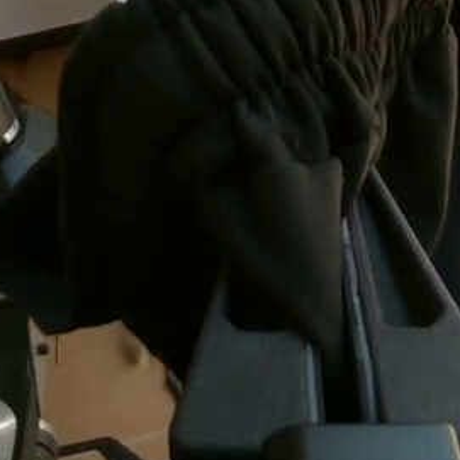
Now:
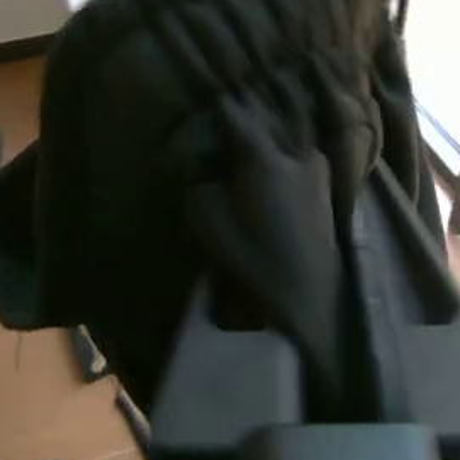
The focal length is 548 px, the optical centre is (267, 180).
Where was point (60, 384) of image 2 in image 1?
[110, 364]
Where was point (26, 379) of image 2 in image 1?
[78, 358]
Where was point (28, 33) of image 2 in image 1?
[69, 20]
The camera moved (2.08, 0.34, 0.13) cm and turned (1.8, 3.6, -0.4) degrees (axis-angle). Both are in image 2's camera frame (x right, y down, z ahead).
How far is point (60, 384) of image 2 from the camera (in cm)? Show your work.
Same point in image 1: (110, 364)
Lens distortion: small
Without the rotation = (110, 364) rotated by (-1.8, -3.6, 0.4) degrees = (69, 386)
Shift in x = 69 - 60 = 9 px, too small to triangulate
Depth ≈ 128.8 cm
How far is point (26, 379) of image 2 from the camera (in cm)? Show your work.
Same point in image 1: (78, 358)
Lens distortion: small
Without the rotation = (78, 358) rotated by (-1.8, -3.6, 0.4) degrees = (35, 380)
Shift in x = 35 - 26 = 9 px, too small to triangulate
Depth ≈ 130.4 cm
